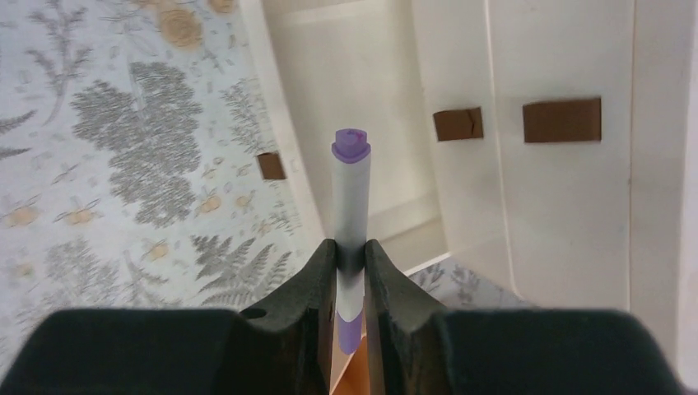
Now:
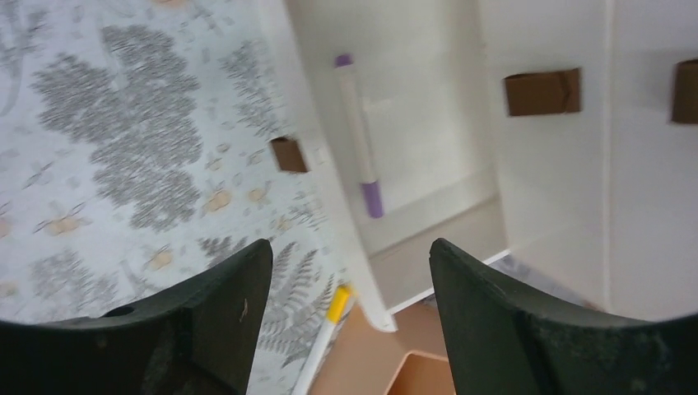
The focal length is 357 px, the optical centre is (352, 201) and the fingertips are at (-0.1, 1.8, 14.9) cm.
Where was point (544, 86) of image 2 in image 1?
[458, 118]
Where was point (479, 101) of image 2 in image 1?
[428, 133]
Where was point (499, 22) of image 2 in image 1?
[430, 72]
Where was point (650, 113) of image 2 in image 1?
[518, 138]
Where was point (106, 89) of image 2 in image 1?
[128, 109]
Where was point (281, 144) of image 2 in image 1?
[265, 157]
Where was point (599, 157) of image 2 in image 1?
[496, 171]
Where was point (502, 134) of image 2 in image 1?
[435, 155]
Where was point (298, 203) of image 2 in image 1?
[277, 210]
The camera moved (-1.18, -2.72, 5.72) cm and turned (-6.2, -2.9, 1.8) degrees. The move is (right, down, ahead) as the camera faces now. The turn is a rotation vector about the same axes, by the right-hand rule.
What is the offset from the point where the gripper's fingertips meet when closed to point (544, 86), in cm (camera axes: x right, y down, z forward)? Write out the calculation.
In image 1: (458, 118)
Lens distortion: small
Corrected for the turn = (458, 118) rotated by (6.2, 2.9, -1.8) degrees = (478, 70)
Parallax in x = 478 - 544 = -66 px
Pixels from centre = 478 - 352 = 126 px
Depth = (focal length * move right - pixels from centre * move ahead) / parallax = (357 * (-1.18) - 126 * 5.72) / (-66) = (-421.26 - 720.72) / (-66) = -1141.98 / (-66) = 17.3 cm
Right of the camera = (x - centre x) * depth / focal length = (544 - 352) * 17.3 / 357 = 9.3 cm
Down from the camera = (y - centre y) * depth / focal length = (86 - 201) * 17.3 / 357 = -5.6 cm
From the fingertips = (right, down, depth) - fingertips = (9.3, -5.6, 17.3) - (-0.1, 1.8, 14.9) = (9.4, -7.4, 2.4) cm
Between the fingers? no
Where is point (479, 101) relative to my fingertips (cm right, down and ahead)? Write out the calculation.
In image 1: (428, 133)
Lens distortion: small
Corrected for the turn = (428, 133) rotated by (6.2, 2.9, -1.8) degrees = (447, 88)
Parallax in x = 447 - 479 = -32 px
Pixels from centre = 447 - 352 = 95 px
Depth = (focal length * move right - pixels from centre * move ahead) / parallax = (357 * (-1.18) - 95 * 5.72) / (-32) = (-421.26 - 543.4) / (-32) = -964.66 / (-32) = 30.1 cm
Right of the camera = (x - centre x) * depth / focal length = (479 - 352) * 30.1 / 357 = 10.7 cm
Down from the camera = (y - centre y) * depth / focal length = (101 - 201) * 30.1 / 357 = -8.4 cm
From the fingertips = (right, down, depth) - fingertips = (10.7, -8.4, 30.1) - (-0.1, 1.8, 14.9) = (10.8, -10.2, 15.2) cm
Between the fingers? no
